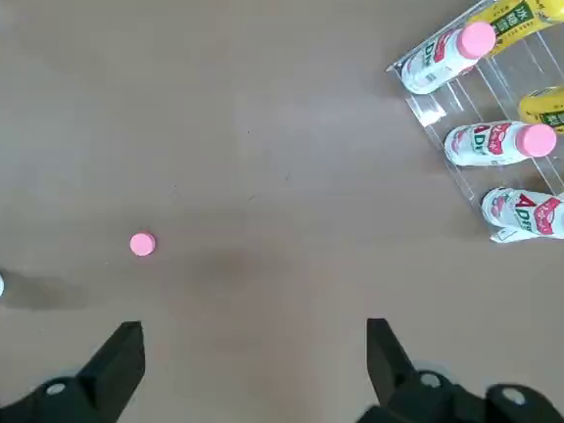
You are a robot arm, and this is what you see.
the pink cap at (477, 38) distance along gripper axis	30.1 cm
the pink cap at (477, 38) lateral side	Right
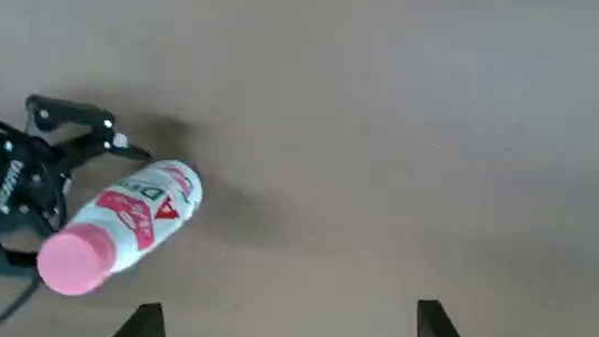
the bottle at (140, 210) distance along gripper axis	16.8 cm
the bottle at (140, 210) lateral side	Left
